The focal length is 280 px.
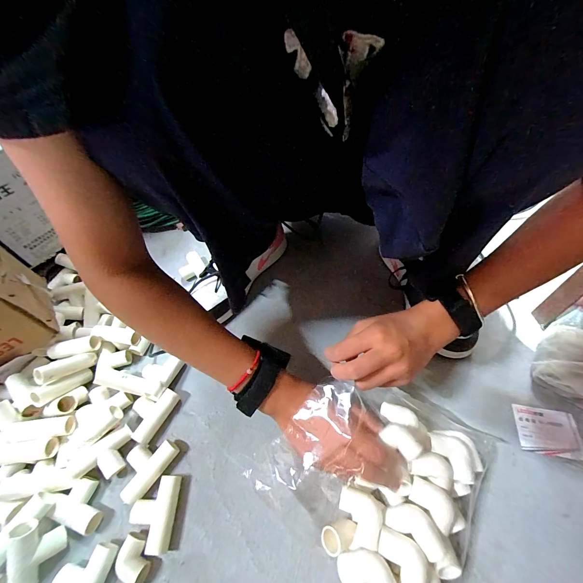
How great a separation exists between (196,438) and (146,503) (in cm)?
8.3

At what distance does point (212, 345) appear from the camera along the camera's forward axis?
0.989 ft

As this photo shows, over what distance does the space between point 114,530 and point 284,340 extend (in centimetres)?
31.7

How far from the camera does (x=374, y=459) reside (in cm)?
27.9

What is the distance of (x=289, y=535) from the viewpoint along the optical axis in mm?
321

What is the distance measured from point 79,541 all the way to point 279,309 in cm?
38.6

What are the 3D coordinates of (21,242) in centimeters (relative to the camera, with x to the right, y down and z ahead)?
(-49.8, -9.0, 52.5)

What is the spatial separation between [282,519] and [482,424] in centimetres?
27.3

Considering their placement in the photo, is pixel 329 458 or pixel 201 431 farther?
pixel 201 431

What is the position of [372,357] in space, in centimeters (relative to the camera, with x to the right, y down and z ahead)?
(7.8, 6.3, 27.2)

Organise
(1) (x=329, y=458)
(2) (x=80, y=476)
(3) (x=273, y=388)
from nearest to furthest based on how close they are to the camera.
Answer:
(1) (x=329, y=458) < (3) (x=273, y=388) < (2) (x=80, y=476)

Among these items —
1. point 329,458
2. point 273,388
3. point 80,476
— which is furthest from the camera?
point 80,476

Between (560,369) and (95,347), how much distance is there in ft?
2.129

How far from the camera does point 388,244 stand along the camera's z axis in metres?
0.231

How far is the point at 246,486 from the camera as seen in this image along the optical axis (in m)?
0.352

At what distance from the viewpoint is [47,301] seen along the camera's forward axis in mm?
478

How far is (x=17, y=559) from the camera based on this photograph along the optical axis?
0.290 metres

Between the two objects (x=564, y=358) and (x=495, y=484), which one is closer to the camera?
(x=495, y=484)

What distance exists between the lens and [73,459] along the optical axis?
0.352m

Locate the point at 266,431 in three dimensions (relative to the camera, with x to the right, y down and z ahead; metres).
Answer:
(-0.034, 0.187, 0.379)

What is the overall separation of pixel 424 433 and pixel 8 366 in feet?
1.916

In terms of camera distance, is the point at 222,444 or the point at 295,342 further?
the point at 295,342

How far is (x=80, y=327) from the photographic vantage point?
48.8cm
